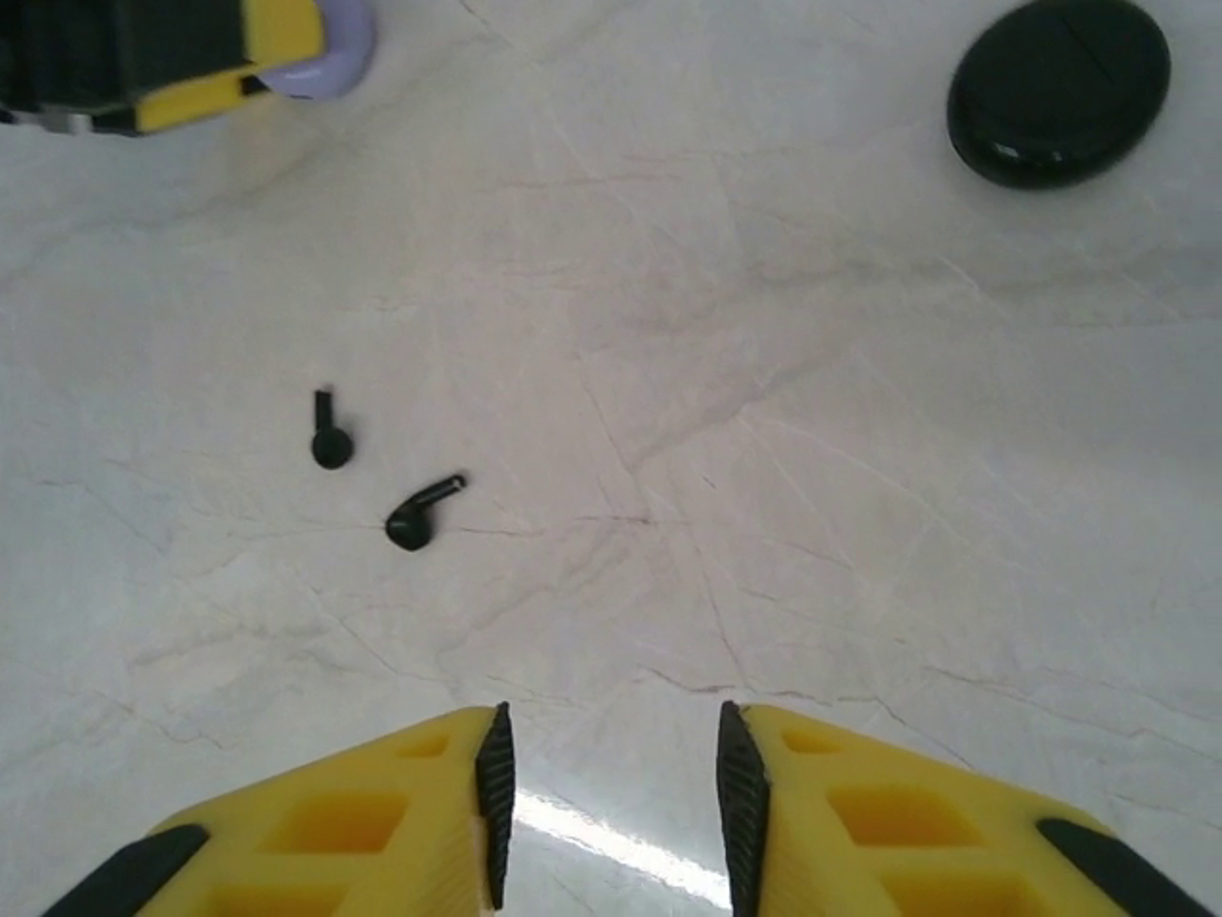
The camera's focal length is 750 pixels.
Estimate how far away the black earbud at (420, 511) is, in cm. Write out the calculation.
Physical size: about 2.6 cm
Edges: (398, 545), (440, 481)
Apparent size = sqrt((440 - 398)^2 + (545 - 481)^2) = 77 px
Distance = focal length * physical size / apparent size = 750 * 2.6 / 77 = 25.3 cm
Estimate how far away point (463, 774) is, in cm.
7.2
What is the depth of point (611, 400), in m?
0.24
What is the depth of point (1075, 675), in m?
0.19
